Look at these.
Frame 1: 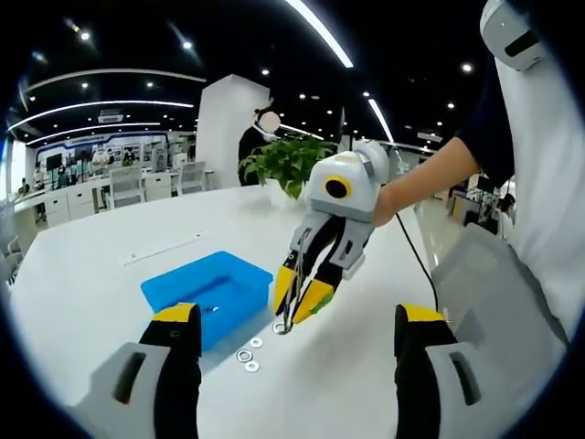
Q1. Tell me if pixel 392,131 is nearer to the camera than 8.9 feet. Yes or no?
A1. no

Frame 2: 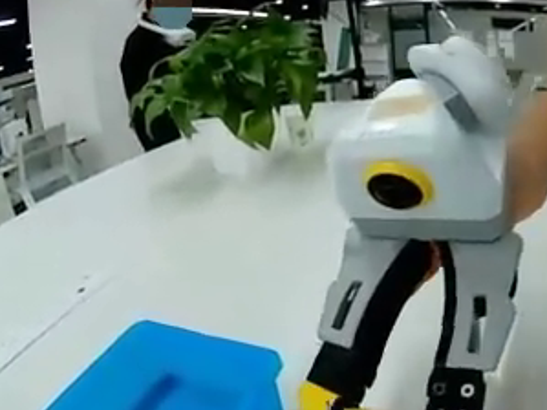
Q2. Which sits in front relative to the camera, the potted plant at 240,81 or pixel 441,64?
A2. Closer: pixel 441,64

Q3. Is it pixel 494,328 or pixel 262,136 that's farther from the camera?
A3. The more distant is pixel 262,136.

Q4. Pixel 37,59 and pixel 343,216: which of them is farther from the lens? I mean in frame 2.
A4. It would be pixel 37,59.

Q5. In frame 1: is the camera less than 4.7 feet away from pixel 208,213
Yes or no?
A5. yes

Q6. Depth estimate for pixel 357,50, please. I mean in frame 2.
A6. Its depth is about 6.4 feet.

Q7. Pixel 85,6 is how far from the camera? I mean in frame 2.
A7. 8.5 feet, roughly.

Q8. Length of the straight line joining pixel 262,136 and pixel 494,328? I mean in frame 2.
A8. Best guess: 2.0 feet.

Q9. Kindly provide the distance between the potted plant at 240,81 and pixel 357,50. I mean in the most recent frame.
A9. 5.0 feet or so.

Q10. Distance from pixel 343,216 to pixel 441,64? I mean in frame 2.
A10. roughly 1.2 feet

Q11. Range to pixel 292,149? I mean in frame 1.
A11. Somewhere near 2.6 feet.

